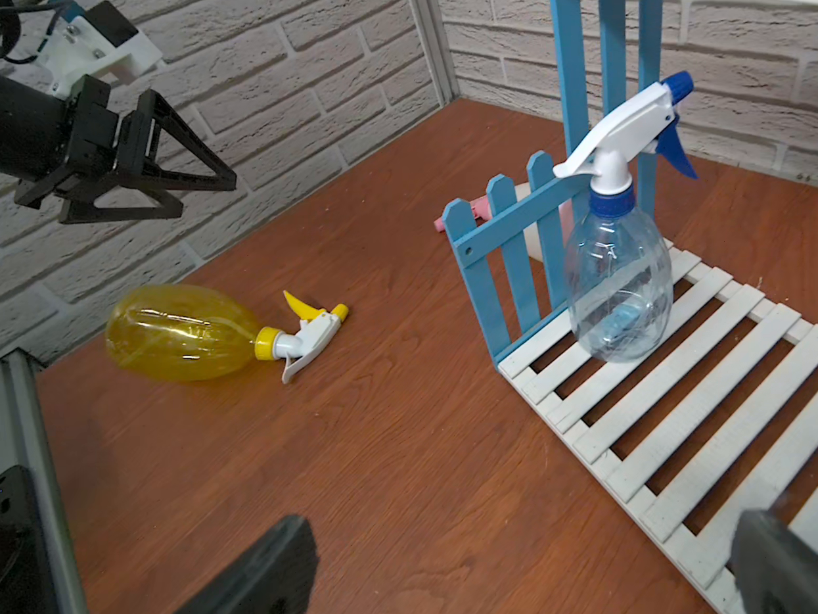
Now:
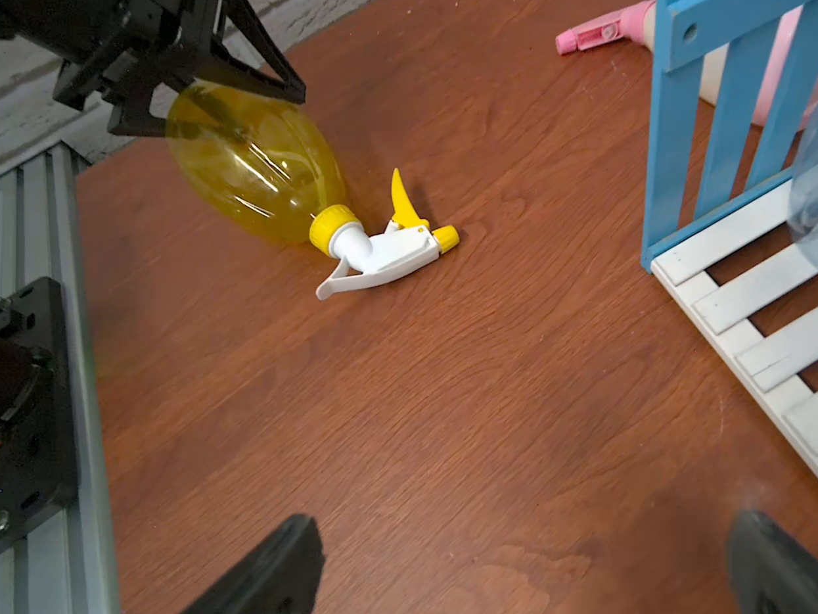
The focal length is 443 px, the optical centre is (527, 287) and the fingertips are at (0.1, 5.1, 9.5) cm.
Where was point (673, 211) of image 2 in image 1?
[504, 334]
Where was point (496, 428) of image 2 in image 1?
[404, 499]
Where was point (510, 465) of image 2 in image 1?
[415, 521]
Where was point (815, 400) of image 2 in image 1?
[589, 432]
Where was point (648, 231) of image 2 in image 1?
[491, 348]
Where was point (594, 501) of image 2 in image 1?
[470, 529]
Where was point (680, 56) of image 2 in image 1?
[468, 260]
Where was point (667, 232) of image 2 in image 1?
[503, 346]
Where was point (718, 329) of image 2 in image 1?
[537, 400]
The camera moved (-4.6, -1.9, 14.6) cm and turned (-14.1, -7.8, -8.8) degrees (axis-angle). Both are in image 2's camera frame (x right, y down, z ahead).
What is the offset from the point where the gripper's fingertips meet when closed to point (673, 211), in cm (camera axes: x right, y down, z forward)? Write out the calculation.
Same point in image 1: (504, 334)
Lens distortion: small
With the camera's turn undone = (504, 334) rotated by (14.1, 7.8, 8.8) degrees = (566, 225)
Parallax in x = 566 - 673 = -107 px
Pixels from centre = 566 - 527 = 39 px
Depth = (focal length · move right - pixels from centre · move ahead) / parallax = (443 · (-4.6) - 39 · 14.6) / (-107) = (-2037.8 - 569.4) / (-107) = -2607.2 / (-107) = 24.4 cm
Right of the camera ≈ 8.1 cm
Down from the camera ≈ -3.9 cm
Offset = (right, down, depth) - fingertips = (8.1, -3.9, 24.4) - (0.1, 5.1, 9.5) = (8.0, -9.0, 14.9) cm
Would the fingertips close on that exact spot? no
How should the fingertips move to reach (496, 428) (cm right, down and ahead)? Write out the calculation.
Same point in image 1: (404, 499)
Lens distortion: small, but non-square pixels can throw off triangulation
Depth by eye ≈ 23.9 cm
Right of the camera ≈ -1.7 cm
Down from the camera ≈ 7.1 cm
Offset = (right, down, depth) - fingertips = (-1.7, 7.1, 23.9) - (0.1, 5.1, 9.5) = (-1.8, 2.0, 14.4) cm
Would the fingertips close on that exact spot? no
